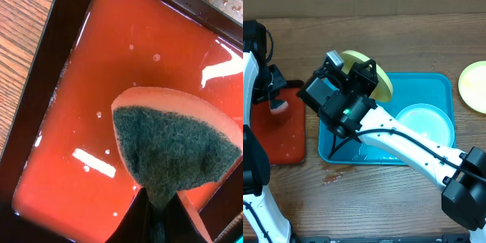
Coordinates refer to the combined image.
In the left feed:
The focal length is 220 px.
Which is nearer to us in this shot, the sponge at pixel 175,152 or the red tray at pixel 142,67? sponge
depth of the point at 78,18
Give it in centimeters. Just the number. 16.7
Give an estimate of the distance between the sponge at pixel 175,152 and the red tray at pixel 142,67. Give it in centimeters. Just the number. 11.1
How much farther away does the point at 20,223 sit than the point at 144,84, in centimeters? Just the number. 7.0
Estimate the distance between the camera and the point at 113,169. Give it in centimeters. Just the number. 21.5
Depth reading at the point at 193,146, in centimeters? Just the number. 8.1
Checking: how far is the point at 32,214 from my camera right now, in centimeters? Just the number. 25.3
